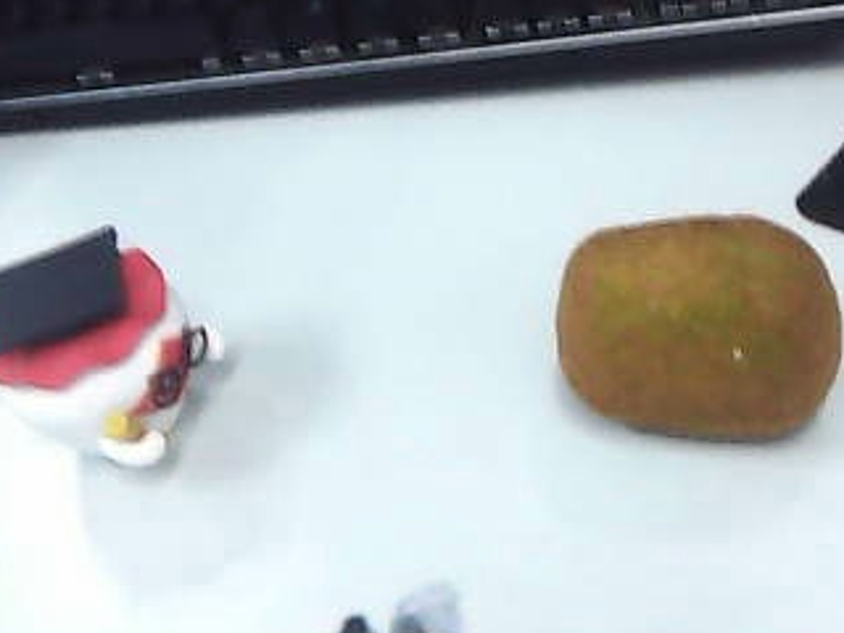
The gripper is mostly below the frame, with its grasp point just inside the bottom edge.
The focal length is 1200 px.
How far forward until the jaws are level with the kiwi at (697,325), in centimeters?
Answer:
15.9 cm or so.
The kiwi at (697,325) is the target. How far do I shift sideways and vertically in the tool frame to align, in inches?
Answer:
Move 2.1 in to the right and 3.9 in down.
